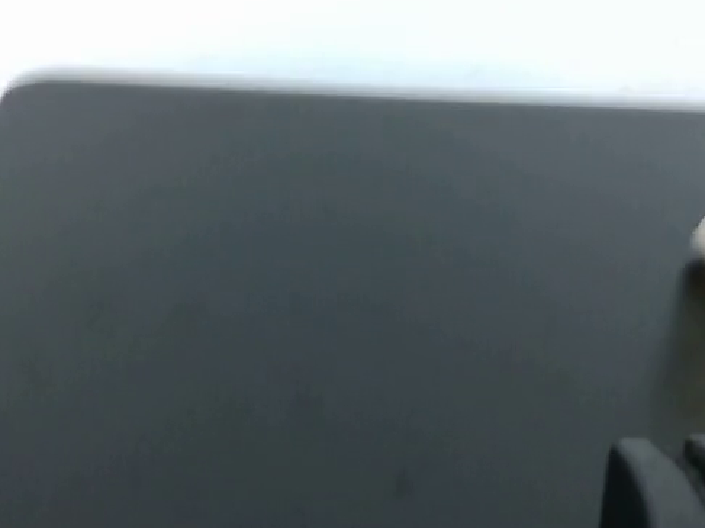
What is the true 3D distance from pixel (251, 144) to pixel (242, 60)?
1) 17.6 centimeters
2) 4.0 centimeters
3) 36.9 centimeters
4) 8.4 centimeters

4

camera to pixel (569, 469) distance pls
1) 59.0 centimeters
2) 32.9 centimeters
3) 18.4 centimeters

2

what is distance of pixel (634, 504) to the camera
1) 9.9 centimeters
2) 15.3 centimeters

1

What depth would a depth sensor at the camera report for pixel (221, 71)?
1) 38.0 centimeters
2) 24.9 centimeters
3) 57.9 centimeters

3

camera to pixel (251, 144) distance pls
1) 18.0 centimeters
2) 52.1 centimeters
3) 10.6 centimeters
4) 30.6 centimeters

2

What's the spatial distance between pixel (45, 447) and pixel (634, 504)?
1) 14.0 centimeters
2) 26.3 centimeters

2

